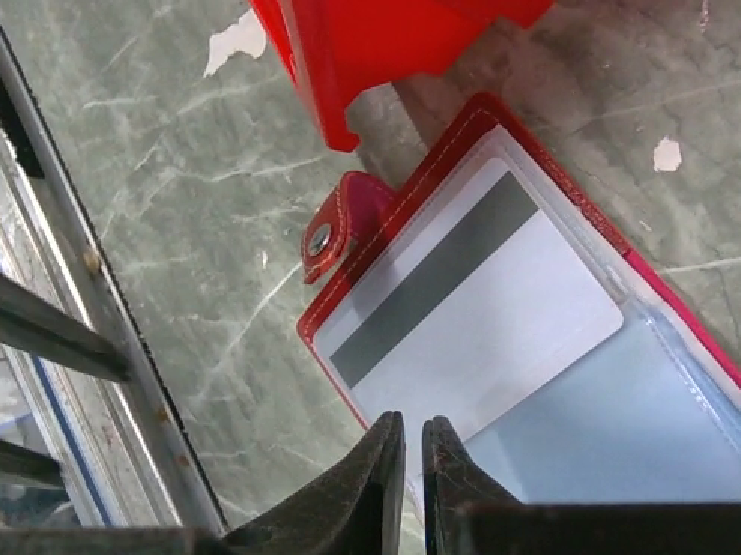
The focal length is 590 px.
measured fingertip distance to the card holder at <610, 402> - 5.1 centimeters
